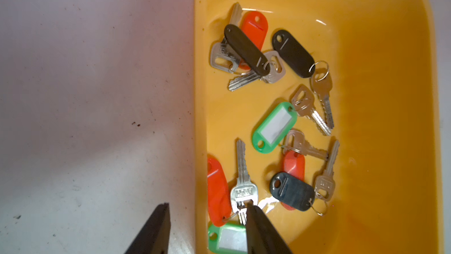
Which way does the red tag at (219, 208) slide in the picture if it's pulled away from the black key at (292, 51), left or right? left
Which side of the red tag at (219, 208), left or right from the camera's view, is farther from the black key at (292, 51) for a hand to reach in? left
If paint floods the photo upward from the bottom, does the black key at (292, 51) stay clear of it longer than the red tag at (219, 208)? yes
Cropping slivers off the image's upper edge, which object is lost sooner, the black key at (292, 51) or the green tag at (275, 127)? the black key
